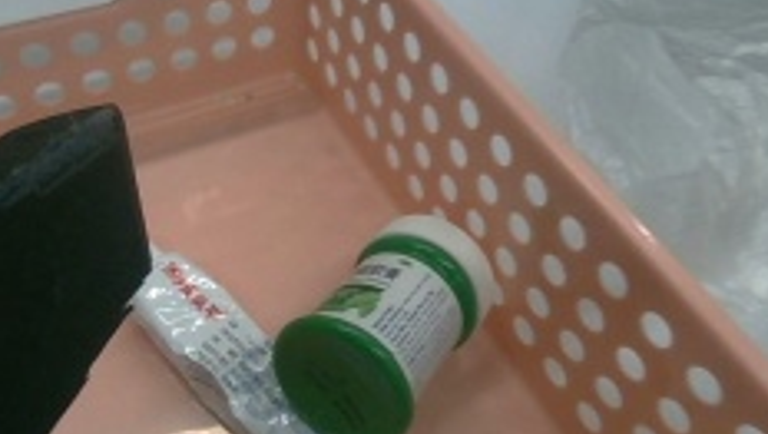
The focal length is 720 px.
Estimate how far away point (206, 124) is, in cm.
26.4
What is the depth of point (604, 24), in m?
0.339
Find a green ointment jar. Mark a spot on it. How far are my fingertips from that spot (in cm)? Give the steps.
Where the fingertips would meet: at (489, 145), depth ≈ 10.8 cm
Green ointment jar: at (362, 349), depth ≈ 16.7 cm
Forward = object depth − fingertip depth = 16.7 − 10.8 = 5.9 cm
Right of the fingertips ≈ -2.7 cm
Down from the fingertips ≈ 4.5 cm
Distance = √(forward² + right² + down²) = √(5.9² + (-2.7)² + 4.5²) = 7.9 cm
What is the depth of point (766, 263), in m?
0.265
